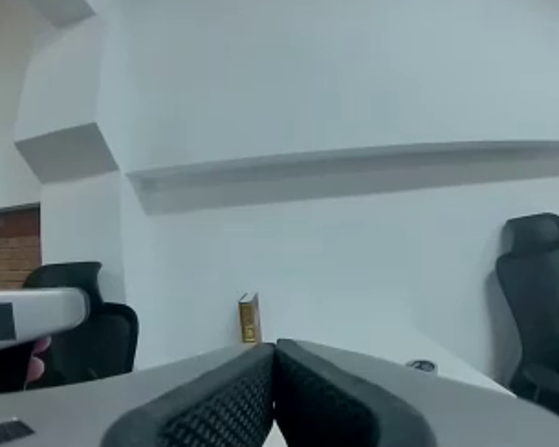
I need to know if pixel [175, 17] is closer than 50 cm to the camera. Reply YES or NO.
NO
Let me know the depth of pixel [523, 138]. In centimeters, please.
Around 92.3 cm
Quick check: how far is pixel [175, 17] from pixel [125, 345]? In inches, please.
Around 50.0 in
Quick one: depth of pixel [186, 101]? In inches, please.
Around 36.9 in
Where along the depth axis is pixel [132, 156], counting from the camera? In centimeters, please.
Around 92.3 cm
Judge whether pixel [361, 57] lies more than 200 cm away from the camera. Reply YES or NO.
NO
